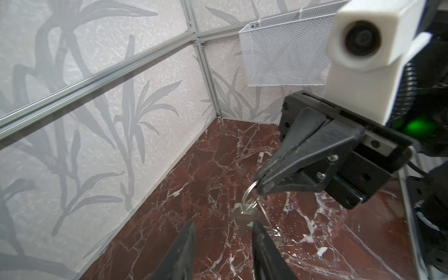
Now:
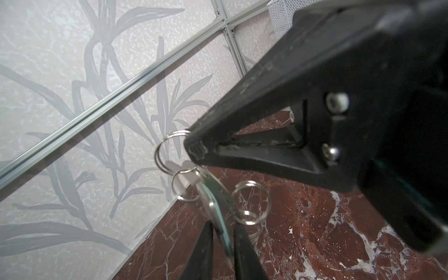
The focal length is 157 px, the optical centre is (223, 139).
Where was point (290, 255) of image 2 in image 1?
hidden
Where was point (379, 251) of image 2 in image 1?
[316, 226]
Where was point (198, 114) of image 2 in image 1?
[165, 118]
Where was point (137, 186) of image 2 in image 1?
[92, 194]
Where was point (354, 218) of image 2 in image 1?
[299, 205]
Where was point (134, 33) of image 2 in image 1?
[102, 25]
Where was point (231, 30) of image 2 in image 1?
[201, 43]
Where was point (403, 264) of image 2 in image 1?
[329, 232]
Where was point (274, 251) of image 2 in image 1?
[243, 240]
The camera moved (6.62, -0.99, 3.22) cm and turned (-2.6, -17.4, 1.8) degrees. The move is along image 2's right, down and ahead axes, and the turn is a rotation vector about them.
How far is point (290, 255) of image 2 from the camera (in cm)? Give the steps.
Same point in image 1: hidden, so can't triangulate
Estimated depth: about 33.6 cm
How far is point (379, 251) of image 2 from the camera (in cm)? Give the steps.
Same point in image 1: (316, 226)
Lens distortion: small, but non-square pixels can throw off triangulation
Estimated depth: about 28.1 cm
